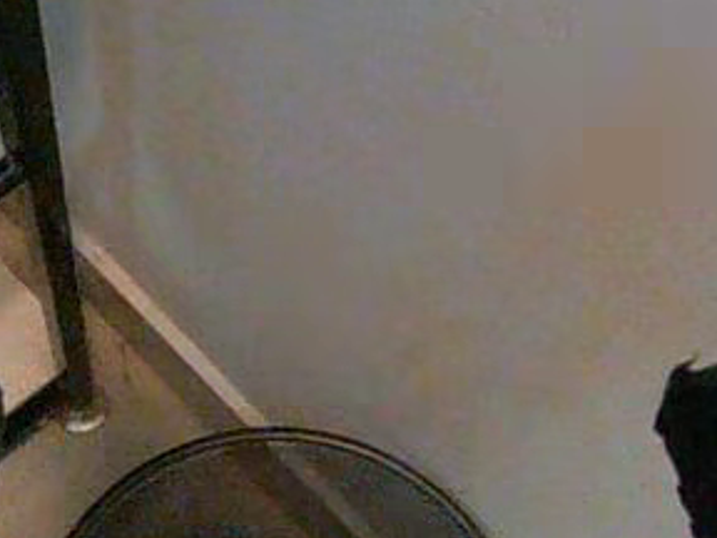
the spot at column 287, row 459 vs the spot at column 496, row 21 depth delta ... 32 cm
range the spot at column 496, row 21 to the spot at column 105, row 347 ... 56 cm
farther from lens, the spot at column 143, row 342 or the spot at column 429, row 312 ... the spot at column 143, row 342
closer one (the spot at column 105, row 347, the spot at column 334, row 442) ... the spot at column 334, row 442
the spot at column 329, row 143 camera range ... 41 cm
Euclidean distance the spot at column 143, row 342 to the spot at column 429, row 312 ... 38 cm
